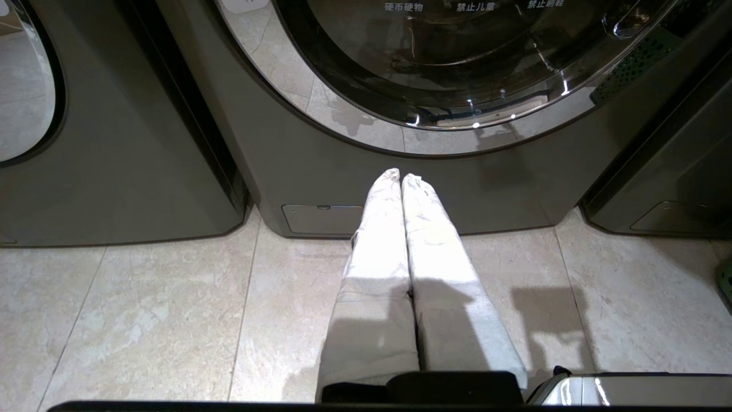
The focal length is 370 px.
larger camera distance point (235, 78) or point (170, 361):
point (170, 361)
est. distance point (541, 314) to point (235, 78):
67.1 cm
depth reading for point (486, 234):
81.2 cm
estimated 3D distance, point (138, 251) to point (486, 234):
75.5 cm
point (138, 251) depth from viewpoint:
79.5 cm
